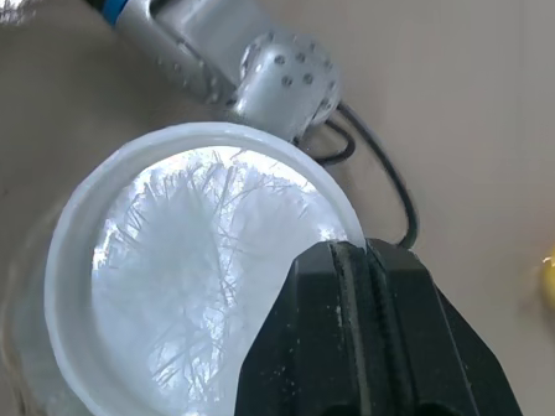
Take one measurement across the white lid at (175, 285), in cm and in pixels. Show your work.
Actual size ≈ 6.9 cm
Edges: (93, 413), (271, 137)
Apparent size = √((271 − 93)² + (413 − 137)²) = 328 px
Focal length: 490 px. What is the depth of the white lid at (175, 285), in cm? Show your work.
Depth = focal length × actual size / apparent size = 490 × 6.9 / 328 = 10.3 cm
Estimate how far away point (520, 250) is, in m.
0.34
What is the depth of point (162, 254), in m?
0.11
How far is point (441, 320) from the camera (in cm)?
6.7
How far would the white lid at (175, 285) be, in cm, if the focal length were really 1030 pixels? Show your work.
Depth = focal length × actual size / apparent size = 1030 × 6.9 / 328 = 21.7 cm
